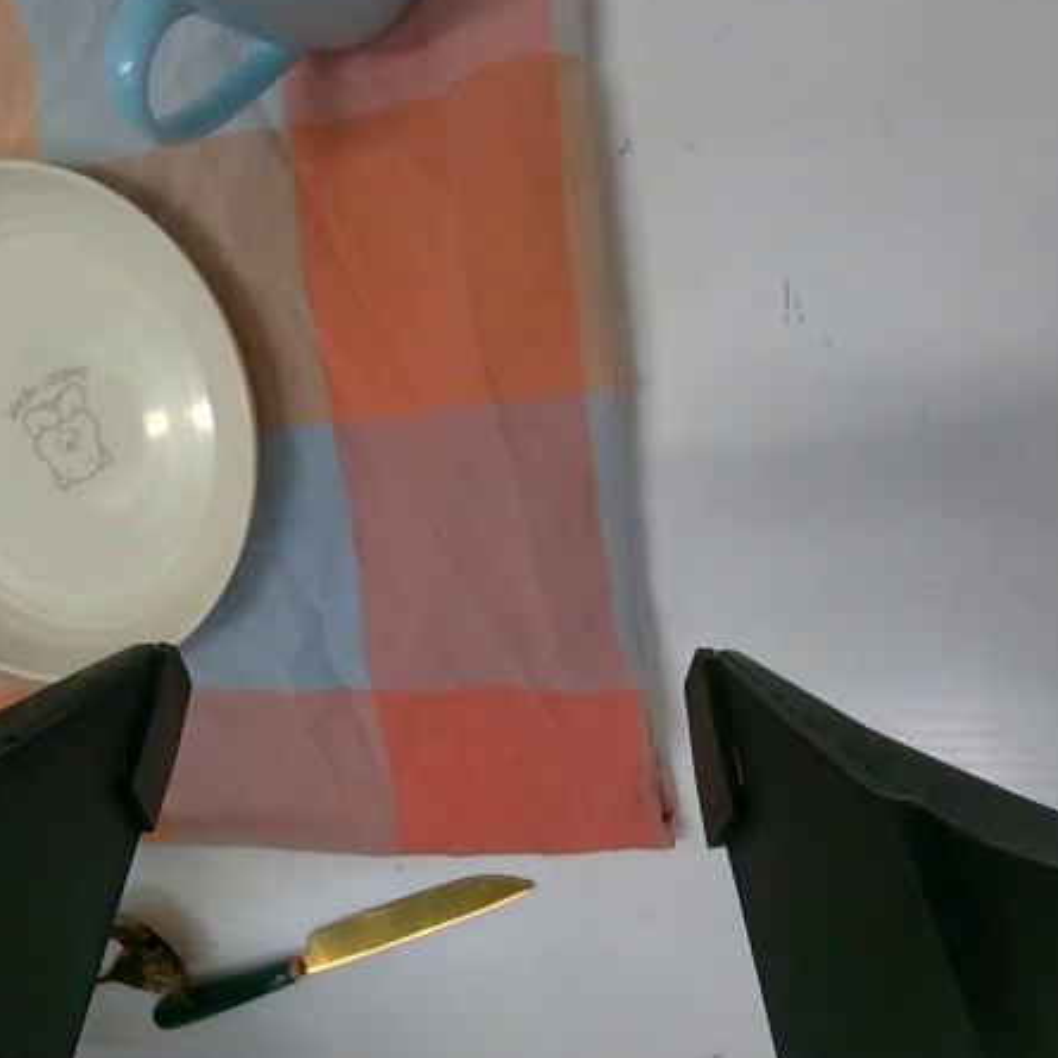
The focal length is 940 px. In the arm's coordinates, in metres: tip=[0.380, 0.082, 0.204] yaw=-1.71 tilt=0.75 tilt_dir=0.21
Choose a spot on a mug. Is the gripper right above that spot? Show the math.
Mug: at (312, 22)
Where the gripper would land: (612, 521)
Offset right in the image ≈ -0.086 m
Offset up in the image ≈ 0.151 m
Image right, in the arm's axes = (cos(yaw), sin(yaw)) = (cos(-1.71), sin(-1.71)) = (-0.139, -0.990)
Image up, in the arm's axes = (-sin(yaw), cos(yaw)) = (0.990, -0.139)
Move = offset right * image right + offset up * image up = -0.086 * (-0.139, -0.990) + 0.151 * (0.990, -0.139) = (0.161, 0.064) m
New position = tip + move = (0.380, 0.082) + (0.161, 0.064) = (0.541, 0.146) m
Distance to move = sqrt(0.161^2 + 0.064^2) = 0.173 m
Lined up (within 0.02 m)? 0.173 >= 0.02, so no
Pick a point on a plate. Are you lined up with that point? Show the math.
Plate: at (43, 436)
Where the gripper would land: (612, 521)
Offset right in the image ≈ -0.233 m
Offset up in the image ≈ 0.024 m
Image right, in the arm's axes = (cos(yaw), sin(yaw)) = (cos(-1.71), sin(-1.71)) = (-0.139, -0.990)
Image up, in the arm's axes = (-sin(yaw), cos(yaw)) = (0.990, -0.139)
Move = offset right * image right + offset up * image up = -0.233 * (-0.139, -0.990) + 0.024 * (0.990, -0.139) = (0.056, 0.227) m
New position = tip + move = (0.380, 0.082) + (0.056, 0.227) = (0.436, 0.309) m
Distance to move = sqrt(0.056^2 + 0.227^2) = 0.234 m
Lined up (within 0.02 m)? 0.234 >= 0.02, so no
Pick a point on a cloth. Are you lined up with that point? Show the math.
Cloth: at (417, 676)
Where the gripper would land: (612, 521)
Offset right in the image ≈ -0.073 m
Offset up in the image ≈ -0.063 m
Image right, in the arm's axes = (cos(yaw), sin(yaw)) = (cos(-1.71), sin(-1.71)) = (-0.139, -0.990)
Image up, in the arm's axes = (-sin(yaw), cos(yaw)) = (0.990, -0.139)
Move = offset right * image right + offset up * image up = -0.073 * (-0.139, -0.990) + (-0.063) * (0.990, -0.139) = (-0.052, 0.081) m
New position = tip + move = (0.380, 0.082) + (-0.052, 0.081) = (0.328, 0.163) m
Distance to move = sqrt((-0.052)^2 + 0.081^2) = 0.096 m
Lined up (within 0.02 m)? 0.096 >= 0.02, so no
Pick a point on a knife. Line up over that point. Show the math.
Knife: at (429, 911)
Where the gripper would land: (612, 521)
Offset right in the image ≈ -0.072 m
Offset up in the image ≈ -0.166 m
Image right, in the arm's axes = (cos(yaw), sin(yaw)) = (cos(-1.71), sin(-1.71)) = (-0.139, -0.990)
Image up, in the arm's axes = (-sin(yaw), cos(yaw)) = (0.990, -0.139)
Move = offset right * image right + offset up * image up = -0.072 * (-0.139, -0.990) + (-0.166) * (0.990, -0.139) = (-0.154, 0.094) m
New position = tip + move = (0.380, 0.082) + (-0.154, 0.094) = (0.226, 0.176) m
Distance to move = sqrt((-0.154)^2 + 0.094^2) = 0.180 m
Lined up already (within 0.02 m)? 0.180 >= 0.02, so no
